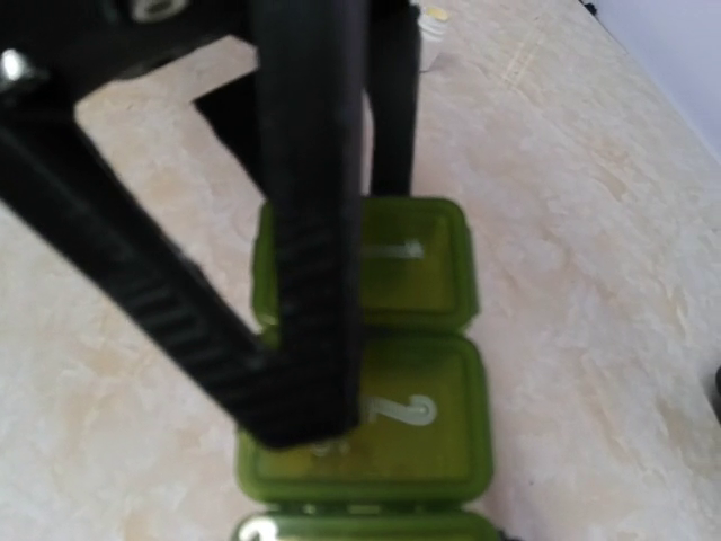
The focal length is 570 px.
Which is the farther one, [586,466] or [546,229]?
[546,229]

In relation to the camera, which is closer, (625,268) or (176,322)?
(176,322)

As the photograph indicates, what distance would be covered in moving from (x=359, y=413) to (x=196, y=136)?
11.21 inches

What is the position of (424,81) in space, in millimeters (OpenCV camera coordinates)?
(55, -150, 441)

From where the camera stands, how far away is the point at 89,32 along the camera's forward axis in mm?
63

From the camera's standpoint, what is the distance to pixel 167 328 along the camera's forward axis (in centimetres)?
7.7

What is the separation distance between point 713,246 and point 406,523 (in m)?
0.465

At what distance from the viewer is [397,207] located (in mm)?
105

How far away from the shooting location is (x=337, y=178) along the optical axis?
0.066 meters

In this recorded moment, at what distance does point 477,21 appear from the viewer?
535 millimetres

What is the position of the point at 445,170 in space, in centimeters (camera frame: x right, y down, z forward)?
(6.1, -6.8, 38.4)

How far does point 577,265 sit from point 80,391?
30.5 cm

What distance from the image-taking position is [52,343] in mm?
239

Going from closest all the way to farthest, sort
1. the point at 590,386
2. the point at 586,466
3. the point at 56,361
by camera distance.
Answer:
the point at 56,361 < the point at 586,466 < the point at 590,386

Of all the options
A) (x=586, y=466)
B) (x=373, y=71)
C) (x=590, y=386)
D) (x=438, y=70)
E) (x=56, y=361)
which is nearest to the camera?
(x=373, y=71)

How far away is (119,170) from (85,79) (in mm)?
259

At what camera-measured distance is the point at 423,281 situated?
10.1cm

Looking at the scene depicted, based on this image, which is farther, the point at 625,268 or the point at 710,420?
the point at 625,268

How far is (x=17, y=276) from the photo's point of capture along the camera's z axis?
0.823ft

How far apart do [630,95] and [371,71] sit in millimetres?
509

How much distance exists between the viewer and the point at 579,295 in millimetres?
353

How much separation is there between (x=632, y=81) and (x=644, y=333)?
34.9cm

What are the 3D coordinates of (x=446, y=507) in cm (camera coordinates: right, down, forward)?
(1.4, 3.7, 8.6)
